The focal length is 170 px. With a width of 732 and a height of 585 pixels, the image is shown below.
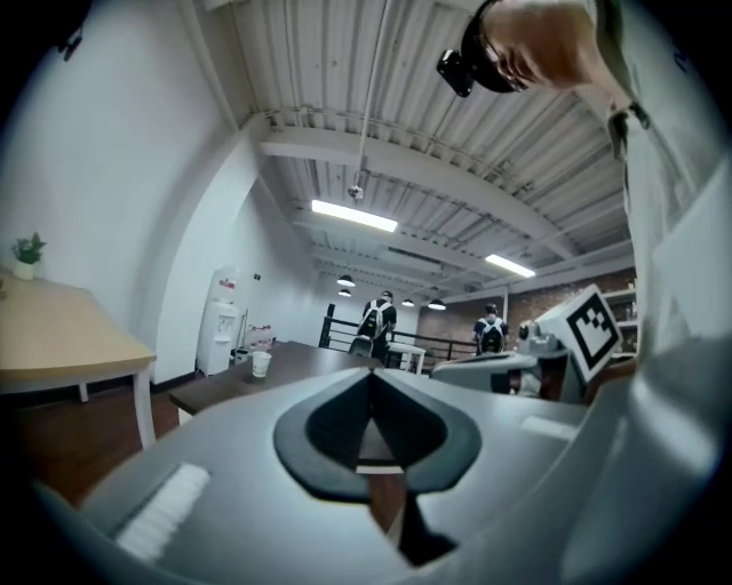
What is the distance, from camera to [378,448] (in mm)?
331

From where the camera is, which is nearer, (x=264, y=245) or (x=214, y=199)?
(x=214, y=199)

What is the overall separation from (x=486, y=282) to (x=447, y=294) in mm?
1144

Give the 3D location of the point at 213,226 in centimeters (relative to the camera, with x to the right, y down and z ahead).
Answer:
(-135.2, -54.6, 117.8)

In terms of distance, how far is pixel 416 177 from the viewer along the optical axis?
153.3cm

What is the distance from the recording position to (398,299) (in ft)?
16.774

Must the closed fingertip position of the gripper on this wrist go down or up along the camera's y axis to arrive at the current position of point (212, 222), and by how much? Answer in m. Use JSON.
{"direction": "up", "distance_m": 0.631}

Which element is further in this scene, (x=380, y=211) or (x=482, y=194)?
(x=380, y=211)

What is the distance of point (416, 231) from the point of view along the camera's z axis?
3.105 m

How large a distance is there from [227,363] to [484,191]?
3639 mm

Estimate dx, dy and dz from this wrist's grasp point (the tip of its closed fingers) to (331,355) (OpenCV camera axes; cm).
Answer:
(-28.1, 46.9, 115.4)

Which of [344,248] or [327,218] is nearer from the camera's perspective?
[327,218]

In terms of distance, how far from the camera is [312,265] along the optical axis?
4.832m

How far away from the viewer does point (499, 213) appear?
1.645 m

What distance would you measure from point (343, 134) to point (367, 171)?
0.601 meters

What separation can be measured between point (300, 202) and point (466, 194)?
2.719 metres

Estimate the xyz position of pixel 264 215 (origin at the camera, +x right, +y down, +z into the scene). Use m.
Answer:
(-1.555, -1.121, 2.301)

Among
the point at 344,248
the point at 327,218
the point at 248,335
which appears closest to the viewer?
the point at 248,335

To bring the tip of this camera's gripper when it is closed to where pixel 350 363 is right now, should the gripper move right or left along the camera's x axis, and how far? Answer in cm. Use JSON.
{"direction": "left", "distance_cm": 12.1}

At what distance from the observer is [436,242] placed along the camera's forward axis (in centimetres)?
332.2

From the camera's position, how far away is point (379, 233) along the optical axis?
10.574ft

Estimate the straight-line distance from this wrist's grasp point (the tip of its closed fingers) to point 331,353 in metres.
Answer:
1.362

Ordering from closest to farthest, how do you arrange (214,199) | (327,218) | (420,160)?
(214,199) → (420,160) → (327,218)

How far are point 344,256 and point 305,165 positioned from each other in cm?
266.9

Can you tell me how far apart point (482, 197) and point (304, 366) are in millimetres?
2279

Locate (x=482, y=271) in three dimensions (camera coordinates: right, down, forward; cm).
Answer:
(257.2, -38.0, 341.0)

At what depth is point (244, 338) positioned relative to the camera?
2.360 metres
